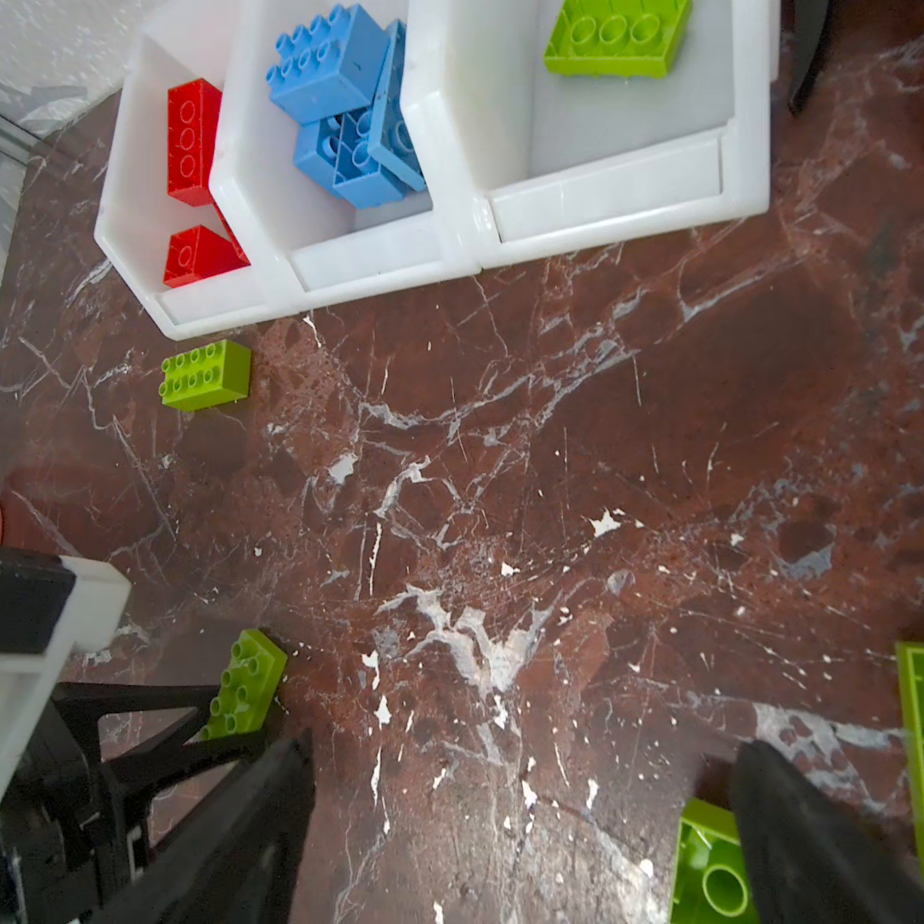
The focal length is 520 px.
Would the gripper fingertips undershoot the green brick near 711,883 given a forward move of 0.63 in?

yes

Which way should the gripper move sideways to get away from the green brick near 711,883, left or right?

left

